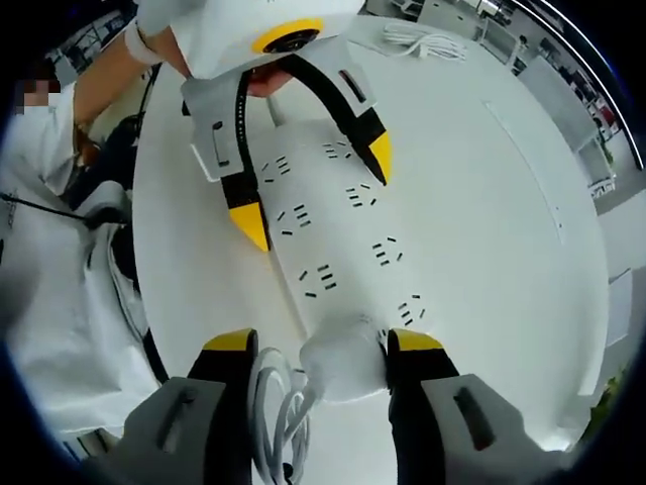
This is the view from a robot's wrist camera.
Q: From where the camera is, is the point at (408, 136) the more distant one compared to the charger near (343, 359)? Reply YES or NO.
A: YES
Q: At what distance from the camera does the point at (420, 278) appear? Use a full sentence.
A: Relative to the camera, the point at (420, 278) sits at a depth of 16.7 cm.
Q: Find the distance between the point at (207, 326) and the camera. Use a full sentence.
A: Looking through the camera, the point at (207, 326) is about 15.1 cm away.
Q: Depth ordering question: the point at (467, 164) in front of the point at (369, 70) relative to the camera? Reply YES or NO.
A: YES
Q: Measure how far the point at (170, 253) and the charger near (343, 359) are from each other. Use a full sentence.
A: As the crow flies, the point at (170, 253) to the charger near (343, 359) is 17.7 cm.
